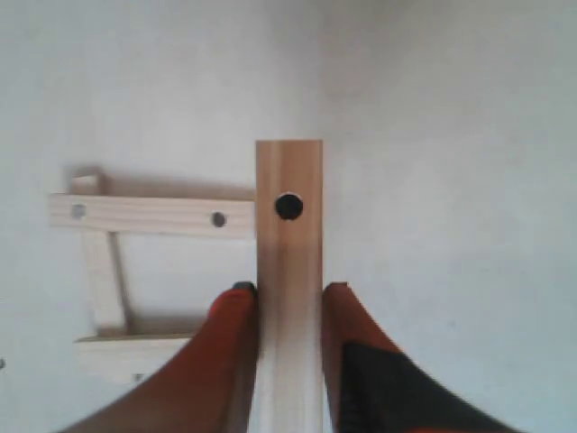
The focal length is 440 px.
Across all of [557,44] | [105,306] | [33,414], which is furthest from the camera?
[33,414]

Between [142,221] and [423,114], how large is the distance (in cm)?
14.2

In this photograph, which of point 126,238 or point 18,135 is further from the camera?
point 18,135

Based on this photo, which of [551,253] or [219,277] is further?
[219,277]

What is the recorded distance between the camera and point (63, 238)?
25.5 centimetres

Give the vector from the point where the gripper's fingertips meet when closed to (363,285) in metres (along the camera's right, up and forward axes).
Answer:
(0.033, -0.008, 0.078)

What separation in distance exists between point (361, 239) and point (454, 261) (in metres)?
0.04

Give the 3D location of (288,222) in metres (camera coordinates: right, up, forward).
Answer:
(0.000, -0.006, 0.103)

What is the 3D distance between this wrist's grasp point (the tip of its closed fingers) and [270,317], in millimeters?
26

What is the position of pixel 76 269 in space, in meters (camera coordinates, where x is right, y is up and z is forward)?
(-0.119, -0.041, 0.254)

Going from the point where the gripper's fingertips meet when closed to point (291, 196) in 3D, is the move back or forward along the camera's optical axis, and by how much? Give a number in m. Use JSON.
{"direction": "back", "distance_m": 0.017}

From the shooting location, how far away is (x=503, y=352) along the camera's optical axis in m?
0.18

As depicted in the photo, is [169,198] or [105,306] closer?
[169,198]

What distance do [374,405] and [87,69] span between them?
23.1 centimetres

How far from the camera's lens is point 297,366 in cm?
9.5

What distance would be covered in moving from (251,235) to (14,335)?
0.599 ft

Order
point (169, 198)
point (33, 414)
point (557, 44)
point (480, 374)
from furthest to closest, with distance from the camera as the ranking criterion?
1. point (33, 414)
2. point (169, 198)
3. point (480, 374)
4. point (557, 44)

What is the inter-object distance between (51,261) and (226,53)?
0.16 meters

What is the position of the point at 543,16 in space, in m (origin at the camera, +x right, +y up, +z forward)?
(0.095, 0.067, 0.166)

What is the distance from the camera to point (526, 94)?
0.17 m

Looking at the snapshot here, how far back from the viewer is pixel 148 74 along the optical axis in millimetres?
225

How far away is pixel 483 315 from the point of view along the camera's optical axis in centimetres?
18.3

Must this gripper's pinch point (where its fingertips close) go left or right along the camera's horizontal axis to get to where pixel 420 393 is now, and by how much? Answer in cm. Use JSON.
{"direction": "right", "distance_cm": 1.8}

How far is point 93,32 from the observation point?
23.4 centimetres

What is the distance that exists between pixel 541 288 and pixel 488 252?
0.076 ft

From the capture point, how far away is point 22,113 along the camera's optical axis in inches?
10.07

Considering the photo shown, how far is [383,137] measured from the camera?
18.9cm
